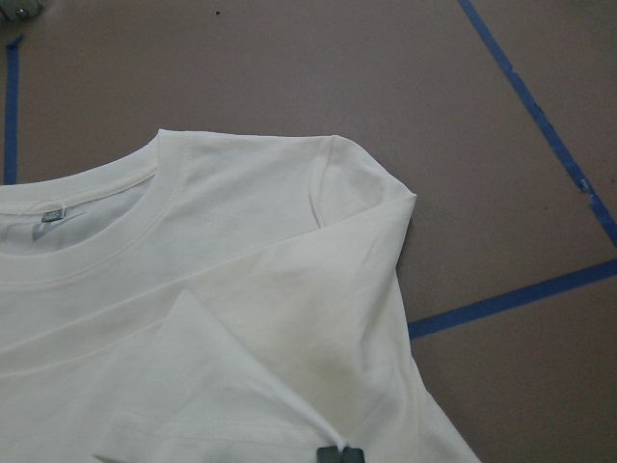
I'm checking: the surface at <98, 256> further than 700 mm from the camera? no
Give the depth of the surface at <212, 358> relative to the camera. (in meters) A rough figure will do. ~0.25 m
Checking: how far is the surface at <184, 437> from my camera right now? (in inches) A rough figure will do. ~9 in
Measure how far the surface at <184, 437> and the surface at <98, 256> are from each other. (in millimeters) ~141 mm
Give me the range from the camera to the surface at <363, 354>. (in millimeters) ~268 mm
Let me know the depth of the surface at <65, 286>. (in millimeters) ~298 mm
